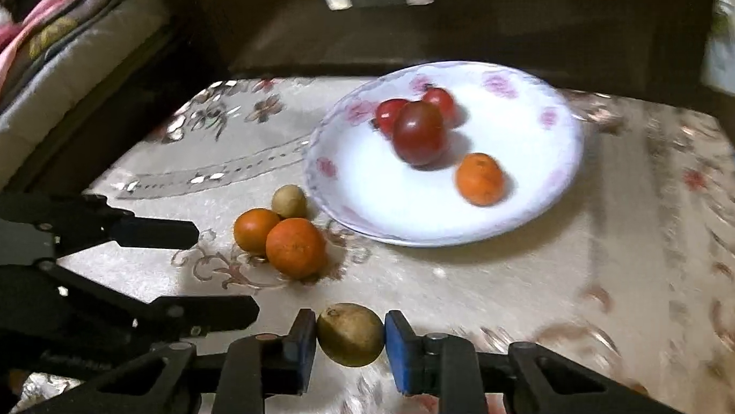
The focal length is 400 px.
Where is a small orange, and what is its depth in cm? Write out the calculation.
Position in the image: (296, 245)
Endpoints: (274, 227), (318, 270)
Span in pixels = √((318 - 274)² + (270 - 227)²) = 62 px
Actual span ≈ 3.7 cm
Distance = focal length · actual span / span in pixels = 400 · 3.7 / 62 = 23.9 cm
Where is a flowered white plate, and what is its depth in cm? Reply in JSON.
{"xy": [519, 119], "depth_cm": 26.3}
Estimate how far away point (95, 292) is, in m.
0.128
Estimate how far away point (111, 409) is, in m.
0.056
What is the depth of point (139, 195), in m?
0.344
